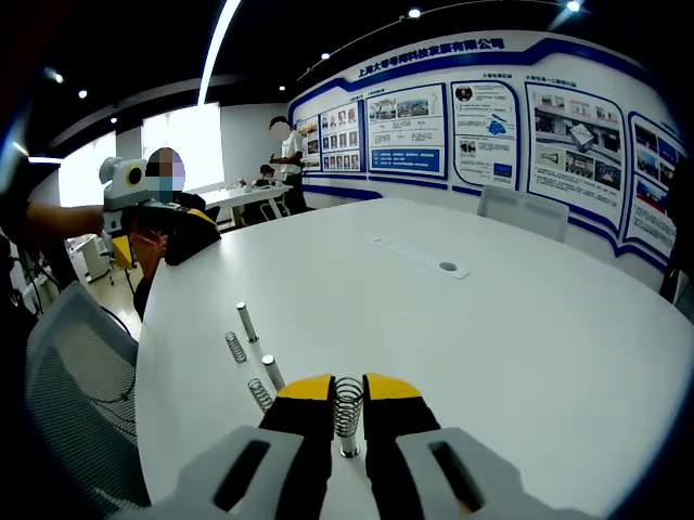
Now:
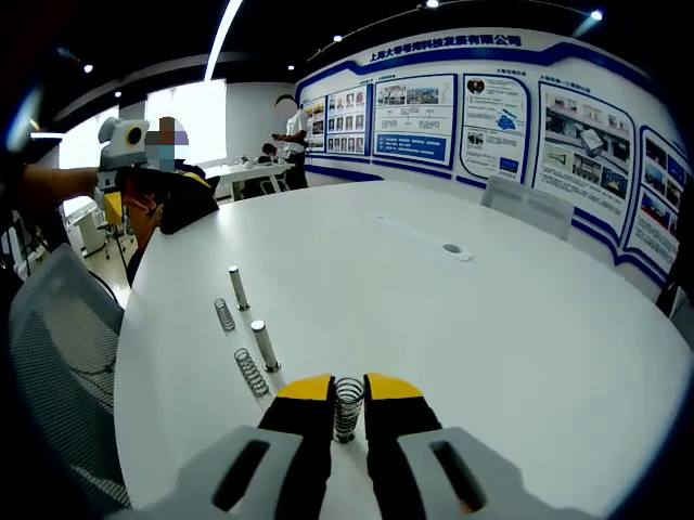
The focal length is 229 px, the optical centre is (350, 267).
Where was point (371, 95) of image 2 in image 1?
[362, 111]
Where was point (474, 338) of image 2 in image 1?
[470, 355]
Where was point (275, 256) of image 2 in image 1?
[279, 286]
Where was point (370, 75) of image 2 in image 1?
[359, 91]
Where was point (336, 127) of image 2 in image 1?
[331, 145]
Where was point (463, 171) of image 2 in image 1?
[458, 180]
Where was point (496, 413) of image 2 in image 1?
[491, 423]
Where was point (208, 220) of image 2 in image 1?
[212, 250]
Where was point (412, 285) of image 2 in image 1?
[410, 307]
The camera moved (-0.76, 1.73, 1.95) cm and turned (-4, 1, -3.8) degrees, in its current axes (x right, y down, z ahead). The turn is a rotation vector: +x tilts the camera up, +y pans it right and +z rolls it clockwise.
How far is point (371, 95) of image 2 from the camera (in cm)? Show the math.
In image 1: (362, 111)
Lens distortion: too large to triangulate
Depth by eye ~ 238.2 cm
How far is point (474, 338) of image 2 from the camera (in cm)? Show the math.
In image 1: (470, 355)
Lens distortion: too large to triangulate
Depth by eye ~ 22.8 cm
